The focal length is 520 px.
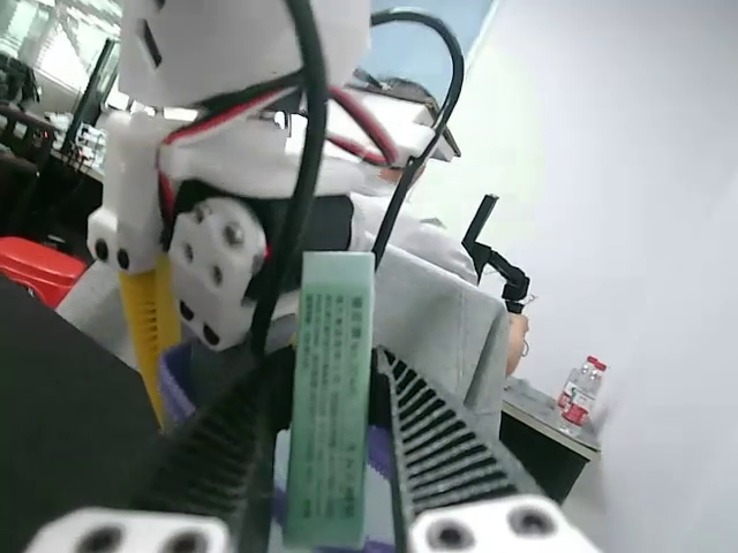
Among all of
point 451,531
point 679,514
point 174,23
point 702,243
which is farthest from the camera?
point 702,243

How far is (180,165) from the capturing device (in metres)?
0.121

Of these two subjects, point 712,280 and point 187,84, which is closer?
point 187,84

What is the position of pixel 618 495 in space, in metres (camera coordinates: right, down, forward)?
(0.765, 0.677, 1.572)

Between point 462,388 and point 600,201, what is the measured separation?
1.653 meters

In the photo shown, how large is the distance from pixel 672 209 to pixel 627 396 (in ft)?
2.304

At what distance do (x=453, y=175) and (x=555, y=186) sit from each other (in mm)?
398

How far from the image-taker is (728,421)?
1.372 metres

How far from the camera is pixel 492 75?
2177 millimetres

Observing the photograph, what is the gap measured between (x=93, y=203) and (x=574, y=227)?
6.426 ft

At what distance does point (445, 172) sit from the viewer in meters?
2.182

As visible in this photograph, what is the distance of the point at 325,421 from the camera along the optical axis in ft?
0.394

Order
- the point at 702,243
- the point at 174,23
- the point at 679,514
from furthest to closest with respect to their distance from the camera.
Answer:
the point at 702,243
the point at 679,514
the point at 174,23

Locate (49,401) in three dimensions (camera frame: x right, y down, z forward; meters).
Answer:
(-0.233, 0.098, 0.391)

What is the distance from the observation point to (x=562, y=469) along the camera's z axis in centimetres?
161.0

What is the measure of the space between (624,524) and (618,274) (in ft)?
2.787

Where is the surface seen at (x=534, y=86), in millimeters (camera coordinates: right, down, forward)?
(692, -739, 2119)

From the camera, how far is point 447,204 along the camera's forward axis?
7.089ft

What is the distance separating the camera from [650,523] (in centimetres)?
143.2

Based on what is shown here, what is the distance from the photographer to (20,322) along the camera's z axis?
0.487m

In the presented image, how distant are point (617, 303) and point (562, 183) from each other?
0.501m

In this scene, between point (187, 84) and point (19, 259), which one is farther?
point (19, 259)

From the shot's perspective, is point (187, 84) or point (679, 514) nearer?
point (187, 84)
